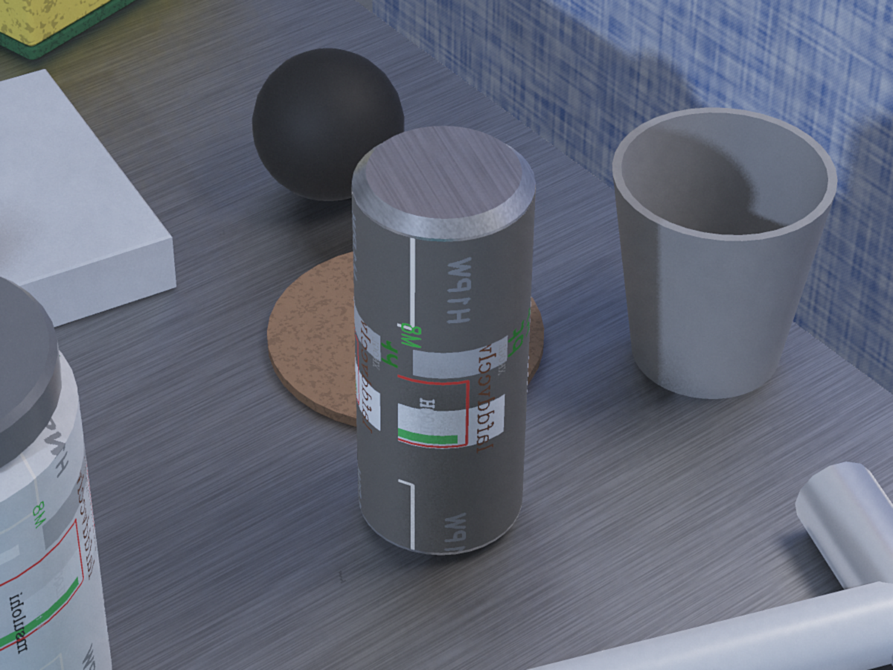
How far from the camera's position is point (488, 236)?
65.7 cm

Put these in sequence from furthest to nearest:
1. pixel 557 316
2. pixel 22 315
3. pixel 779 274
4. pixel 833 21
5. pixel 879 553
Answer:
pixel 833 21 → pixel 557 316 → pixel 779 274 → pixel 879 553 → pixel 22 315

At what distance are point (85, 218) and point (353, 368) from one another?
0.114 meters

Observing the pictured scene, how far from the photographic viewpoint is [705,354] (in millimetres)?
781

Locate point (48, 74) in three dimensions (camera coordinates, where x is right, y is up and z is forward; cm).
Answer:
(-15.4, 10.1, 90.2)

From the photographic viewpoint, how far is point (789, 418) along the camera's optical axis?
0.791 metres

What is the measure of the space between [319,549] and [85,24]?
318 mm

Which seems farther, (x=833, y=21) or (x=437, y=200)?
(x=833, y=21)

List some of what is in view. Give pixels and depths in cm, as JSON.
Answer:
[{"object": "ball", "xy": [323, 120], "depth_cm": 84.2}]

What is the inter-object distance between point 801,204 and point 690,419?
0.268ft

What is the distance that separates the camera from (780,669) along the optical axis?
26.81 inches

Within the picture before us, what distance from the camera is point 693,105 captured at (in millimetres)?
1129

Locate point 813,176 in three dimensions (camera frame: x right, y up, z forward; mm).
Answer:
(123, 53, 780)

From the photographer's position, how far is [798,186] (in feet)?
2.590

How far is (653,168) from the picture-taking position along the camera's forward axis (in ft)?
2.612

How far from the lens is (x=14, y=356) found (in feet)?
1.973

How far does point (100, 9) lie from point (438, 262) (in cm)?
36.2

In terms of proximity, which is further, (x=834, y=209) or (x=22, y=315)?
(x=834, y=209)
